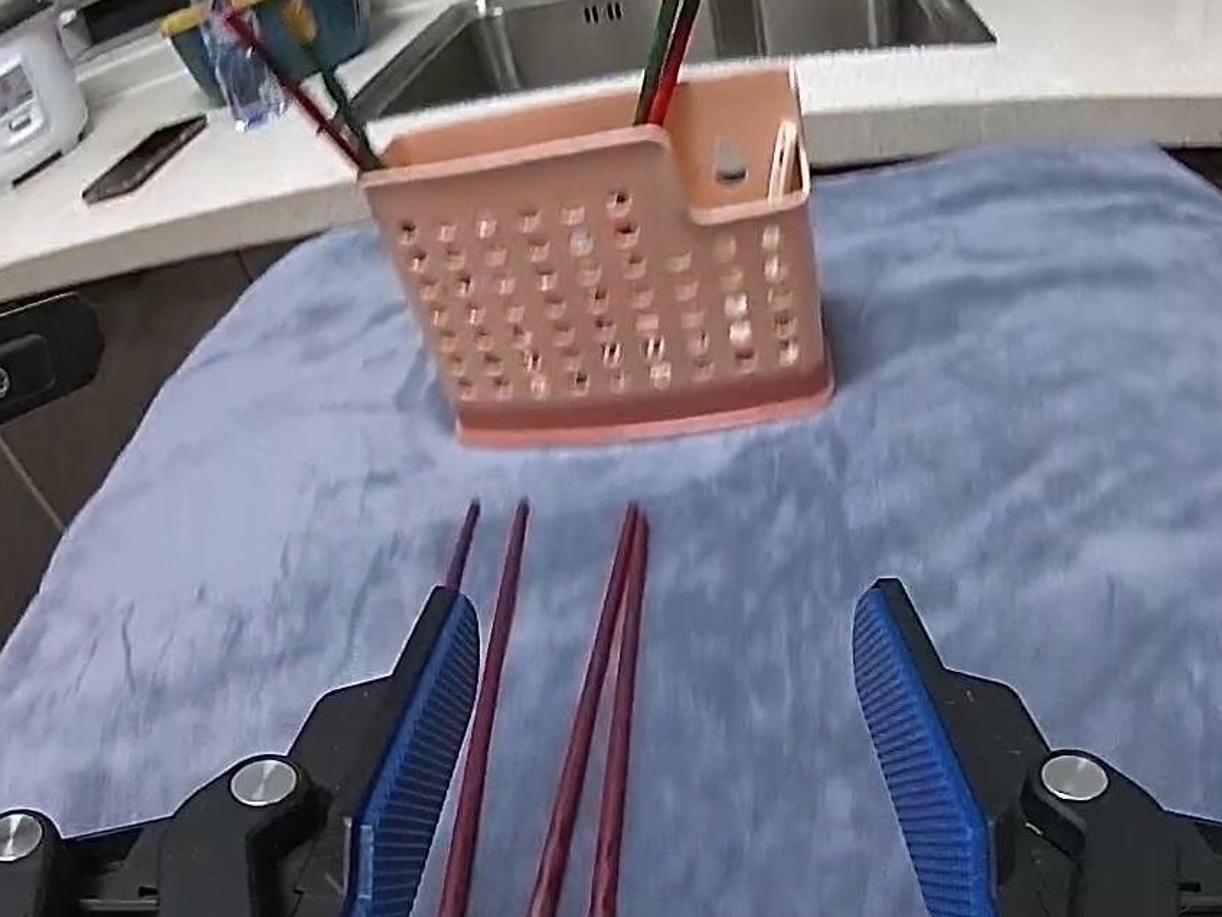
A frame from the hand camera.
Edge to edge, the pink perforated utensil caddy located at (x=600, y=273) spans 7.0 in.
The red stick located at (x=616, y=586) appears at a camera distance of 13.3 in.
